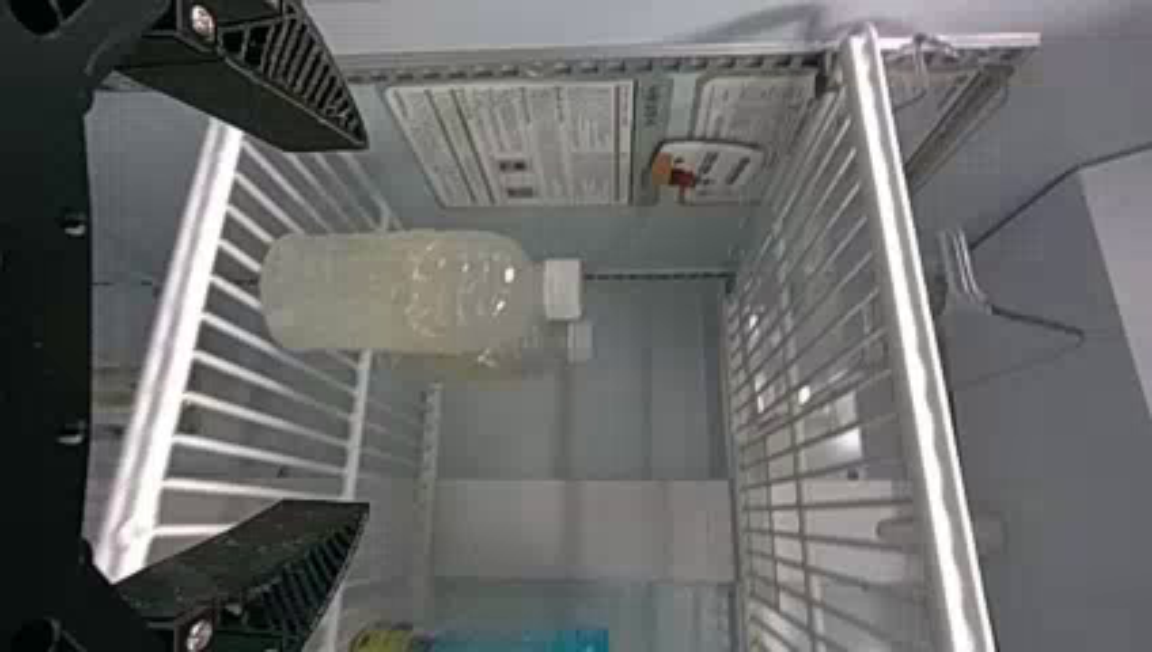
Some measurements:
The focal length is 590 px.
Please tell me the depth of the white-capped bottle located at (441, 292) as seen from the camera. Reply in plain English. Maybe 0.272 m.
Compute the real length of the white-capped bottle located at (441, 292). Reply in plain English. My estimate is 0.154 m.
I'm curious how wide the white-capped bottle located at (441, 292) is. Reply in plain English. About 0.057 m across.
